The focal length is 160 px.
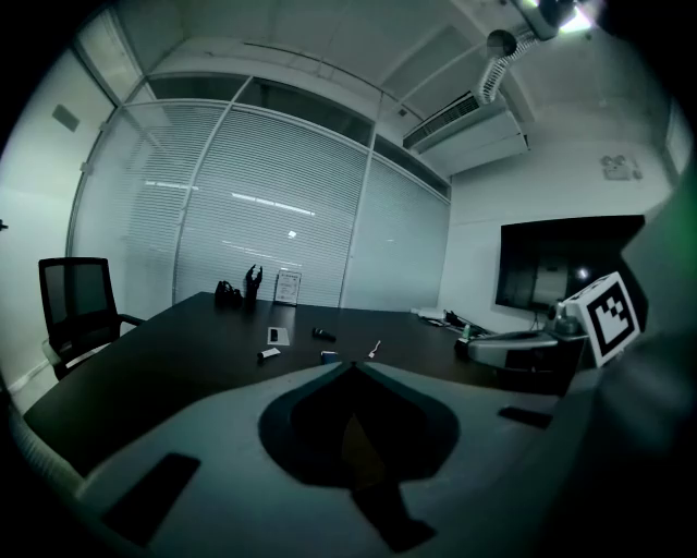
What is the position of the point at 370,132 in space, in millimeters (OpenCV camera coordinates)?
(192, -1536, 1347)

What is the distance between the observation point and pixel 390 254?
156.1 cm

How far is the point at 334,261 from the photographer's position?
4.382ft

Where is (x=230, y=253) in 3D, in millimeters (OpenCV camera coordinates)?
(-845, -196, 984)

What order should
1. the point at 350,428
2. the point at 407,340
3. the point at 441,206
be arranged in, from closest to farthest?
the point at 350,428
the point at 407,340
the point at 441,206

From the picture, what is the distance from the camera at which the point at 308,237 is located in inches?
47.96

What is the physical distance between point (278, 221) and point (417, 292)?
1548 millimetres

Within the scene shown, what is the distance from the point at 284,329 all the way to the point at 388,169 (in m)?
1.695

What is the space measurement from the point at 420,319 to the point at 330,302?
0.834 m

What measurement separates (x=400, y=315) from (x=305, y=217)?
1177mm

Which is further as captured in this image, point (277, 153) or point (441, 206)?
point (441, 206)

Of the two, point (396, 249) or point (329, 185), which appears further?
point (396, 249)

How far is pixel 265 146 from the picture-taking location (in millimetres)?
968

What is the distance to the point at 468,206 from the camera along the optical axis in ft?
5.487

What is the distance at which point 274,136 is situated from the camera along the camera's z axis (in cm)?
98.4

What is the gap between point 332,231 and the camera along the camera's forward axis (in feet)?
4.259

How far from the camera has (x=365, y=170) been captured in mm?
1353
